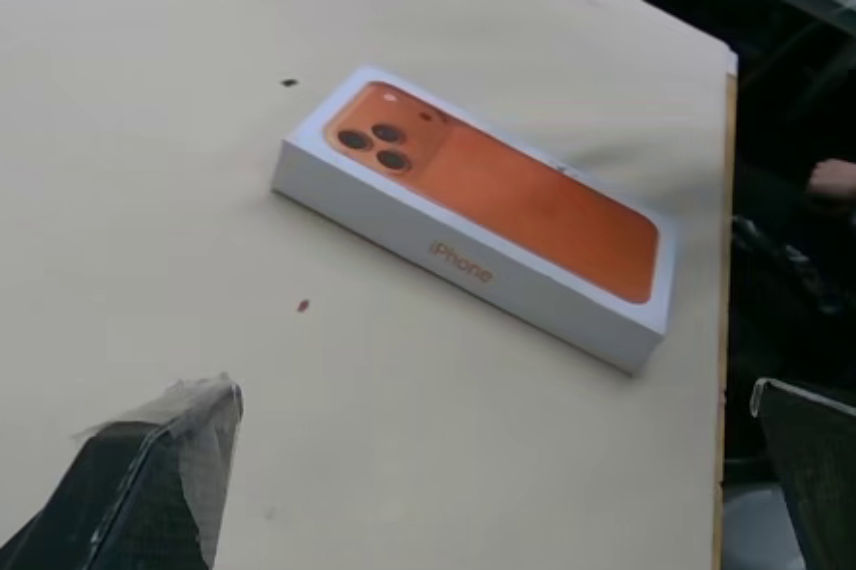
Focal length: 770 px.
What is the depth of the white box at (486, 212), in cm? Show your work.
True span: about 17.2 cm
Opposite edges: (308, 119), (668, 307)
Span in the image = sqrt((668 - 308)^2 + (307 - 119)^2) = 406 px
Depth = focal length * true span / span in the image = 770 * 17.2 / 406 = 32.6 cm
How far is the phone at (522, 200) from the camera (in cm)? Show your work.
True span: about 15.5 cm
Opposite edges: (344, 108), (653, 267)
Span in the image = sqrt((653 - 344)^2 + (267 - 108)^2) = 348 px
Depth = focal length * true span / span in the image = 770 * 15.5 / 348 = 34.3 cm
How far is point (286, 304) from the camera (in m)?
0.27
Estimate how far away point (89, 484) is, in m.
0.07
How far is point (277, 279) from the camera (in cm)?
28.1
